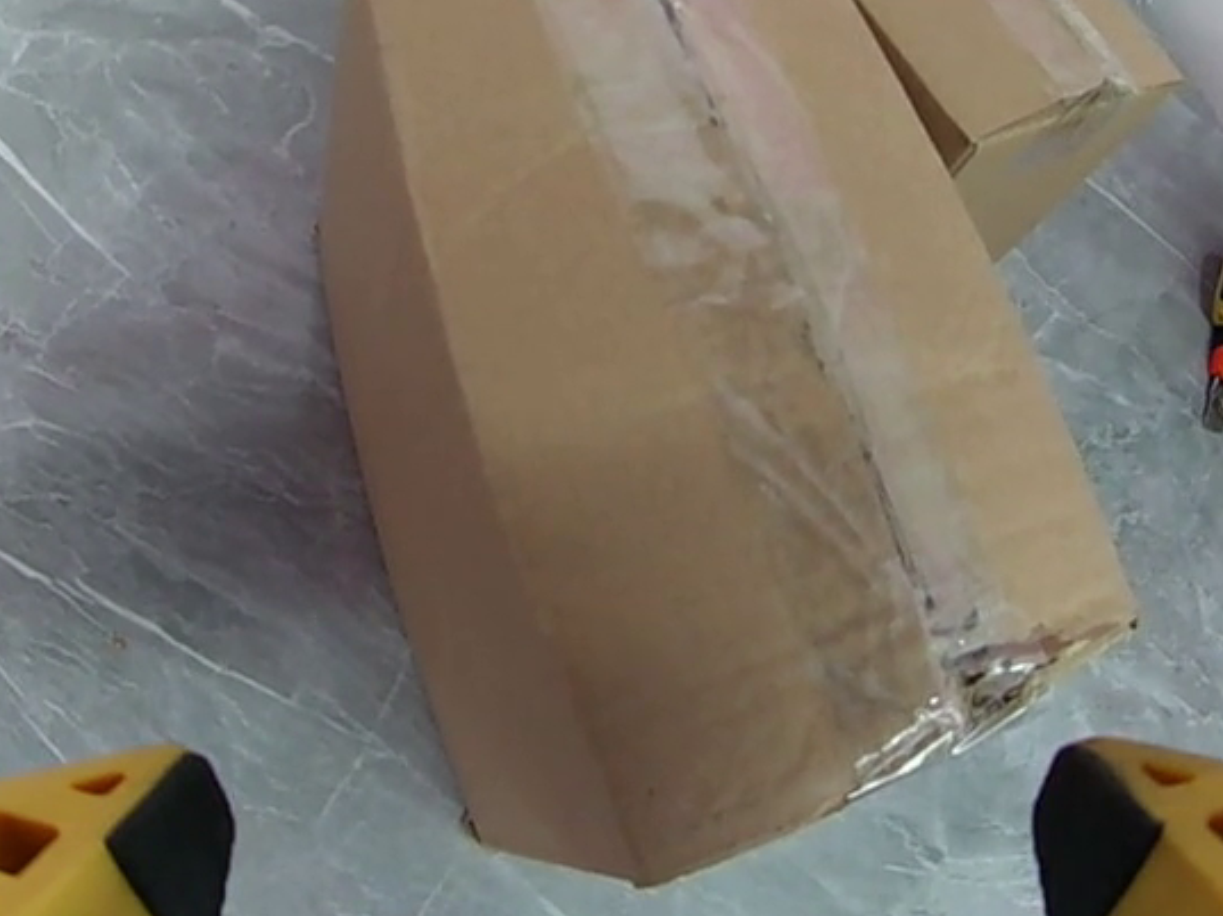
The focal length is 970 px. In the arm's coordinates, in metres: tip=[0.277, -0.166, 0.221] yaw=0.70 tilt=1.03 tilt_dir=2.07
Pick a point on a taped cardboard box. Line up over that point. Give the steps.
Taped cardboard box: at (734, 506)
Spot straight below the gripper: (426, 813)
Gap right in the picture ≈ 0.032 m
Gap up in the picture ≈ 0.053 m
Picture right, in the arm's axes = (cos(yaw), sin(yaw)) = (cos(0.70), sin(0.70)) = (0.765, 0.644)
Picture up, in the arm's axes = (-sin(yaw), cos(yaw)) = (-0.644, 0.765)
Move = gap right × picture right + gap up × picture up = 0.032 × (0.765, 0.644) + 0.053 × (-0.644, 0.765) = (-0.010, 0.061) m
Target = tip + move = (0.277, -0.166) + (-0.010, 0.061) = (0.267, -0.105) m
Distance to move = √((-0.010)² + 0.061²) = 0.062 m
Already lined up (within 0.02 m)? 0.062 ≥ 0.02, so no
